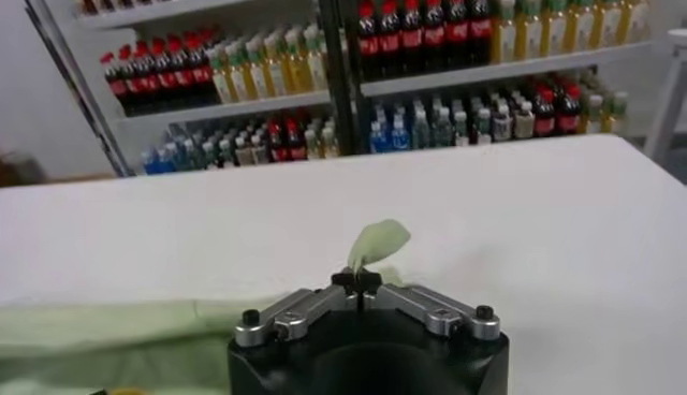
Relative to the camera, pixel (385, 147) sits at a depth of one hundred thirty-one centimetres.
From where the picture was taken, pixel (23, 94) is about two hundred twelve centimetres away.
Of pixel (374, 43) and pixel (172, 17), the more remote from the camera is pixel (172, 17).
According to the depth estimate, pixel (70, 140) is two hundred twenty-six centimetres from the camera.
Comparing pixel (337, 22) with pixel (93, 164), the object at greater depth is pixel (93, 164).
